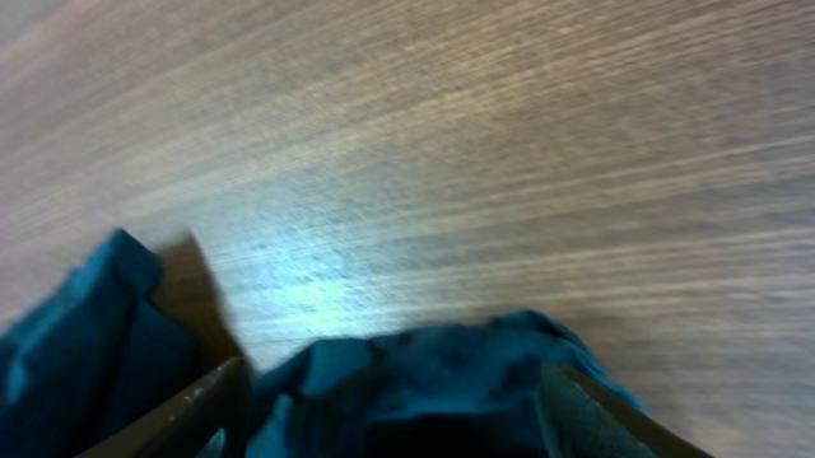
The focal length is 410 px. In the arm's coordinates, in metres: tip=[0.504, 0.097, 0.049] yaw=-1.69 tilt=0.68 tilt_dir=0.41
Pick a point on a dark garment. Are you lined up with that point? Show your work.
Dark garment: pixel (439, 389)
Spot straight below the gripper: (460, 350)
Offset right in the picture ≈ -0.008 m
Offset up in the picture ≈ -0.013 m
Picture right, in the arm's axes = (cos(yaw), sin(yaw)) = (cos(-1.69), sin(-1.69)) = (-0.119, -0.993)
Picture up, in the arm's axes = (-sin(yaw), cos(yaw)) = (0.993, -0.119)
Move = offset right * picture right + offset up * picture up = -0.008 * (-0.119, -0.993) + (-0.013) * (0.993, -0.119) = (-0.012, 0.009) m
Target = tip + move = (0.504, 0.097) + (-0.012, 0.009) = (0.492, 0.106) m
Length of the move = sqrt((-0.012)^2 + 0.009^2) = 0.015 m
Lined up (within 0.02 m)? 0.015 < 0.02, so yes
